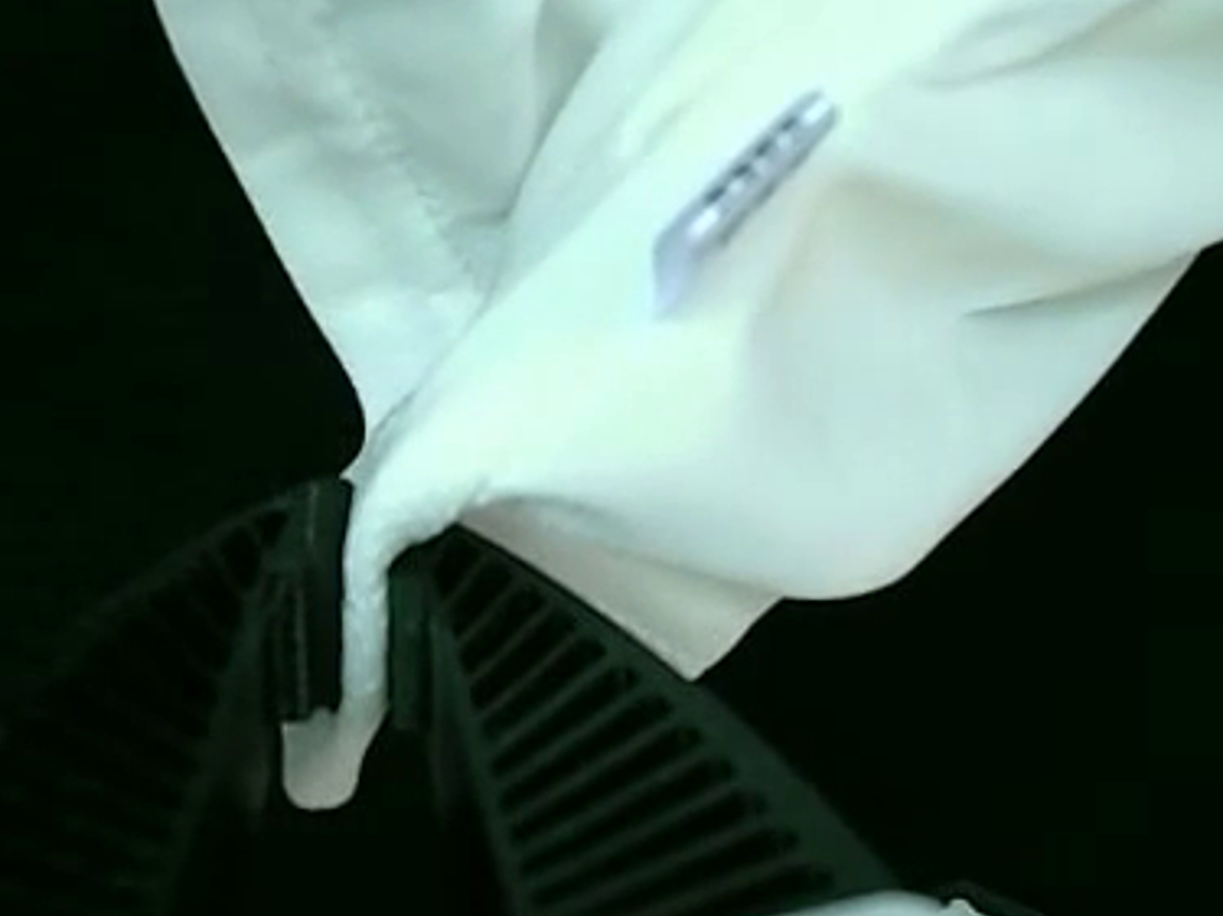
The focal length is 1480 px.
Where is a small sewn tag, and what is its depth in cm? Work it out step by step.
Location: (741, 197)
Endpoints: (657, 285), (821, 95)
Size in the image = sqrt((821 - 657)**2 + (285 - 95)**2) = 251 px
True size ~ 2.3 cm
Distance from the camera = focal length * true size / size in the image = 1480 * 2.3 / 251 = 13.6 cm
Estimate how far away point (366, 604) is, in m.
0.127
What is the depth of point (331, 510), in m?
0.129
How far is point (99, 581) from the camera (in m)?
0.185
